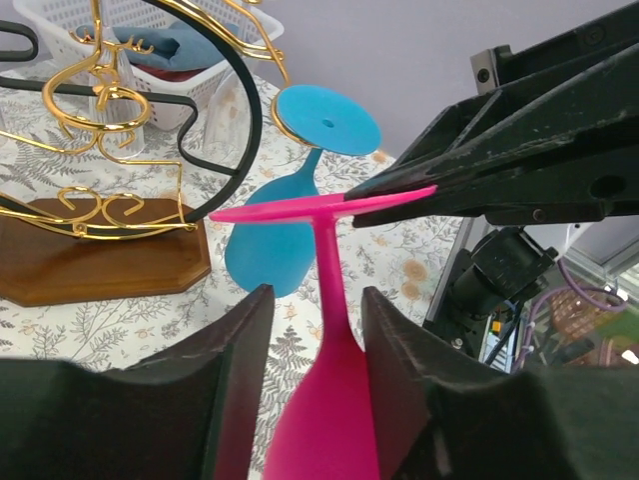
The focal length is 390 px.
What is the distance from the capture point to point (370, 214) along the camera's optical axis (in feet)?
0.447

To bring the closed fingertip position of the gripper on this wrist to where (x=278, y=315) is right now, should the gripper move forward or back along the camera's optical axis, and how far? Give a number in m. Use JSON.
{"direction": "forward", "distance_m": 0.306}

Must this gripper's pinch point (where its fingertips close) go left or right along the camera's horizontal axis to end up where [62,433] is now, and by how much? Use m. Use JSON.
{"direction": "left", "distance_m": 0.020}

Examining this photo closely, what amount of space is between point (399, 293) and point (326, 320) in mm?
417

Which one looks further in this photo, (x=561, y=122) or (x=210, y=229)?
(x=210, y=229)

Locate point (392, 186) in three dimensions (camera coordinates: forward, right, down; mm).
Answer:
(132, 24, -20)

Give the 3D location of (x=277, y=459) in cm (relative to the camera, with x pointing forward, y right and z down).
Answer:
(14.1, -1.6, 7.8)

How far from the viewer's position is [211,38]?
287 millimetres

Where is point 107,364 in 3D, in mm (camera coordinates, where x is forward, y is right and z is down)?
(365, -203, 113)

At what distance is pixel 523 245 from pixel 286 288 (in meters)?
0.286

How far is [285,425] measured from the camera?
14.1 centimetres

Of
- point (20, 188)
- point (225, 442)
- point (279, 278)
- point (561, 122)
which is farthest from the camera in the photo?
point (20, 188)

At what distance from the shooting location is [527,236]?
45.0cm

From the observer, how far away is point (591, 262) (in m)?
0.745

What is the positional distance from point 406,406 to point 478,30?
71.9 centimetres

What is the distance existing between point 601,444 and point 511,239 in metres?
0.468

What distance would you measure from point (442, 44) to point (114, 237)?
600 mm

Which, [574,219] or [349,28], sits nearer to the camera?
[574,219]

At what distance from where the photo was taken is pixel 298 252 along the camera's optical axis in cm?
32.1

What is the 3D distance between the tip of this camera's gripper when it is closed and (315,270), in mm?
366

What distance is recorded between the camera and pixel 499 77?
0.167 m

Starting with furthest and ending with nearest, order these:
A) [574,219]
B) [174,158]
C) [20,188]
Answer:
[174,158], [20,188], [574,219]

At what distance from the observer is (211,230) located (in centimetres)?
50.2

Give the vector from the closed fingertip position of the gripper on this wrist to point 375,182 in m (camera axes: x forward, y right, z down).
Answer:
(-0.013, 0.023, -0.041)

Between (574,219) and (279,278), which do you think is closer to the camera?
(574,219)

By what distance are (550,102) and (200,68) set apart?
0.554 metres

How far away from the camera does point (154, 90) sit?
1.631ft
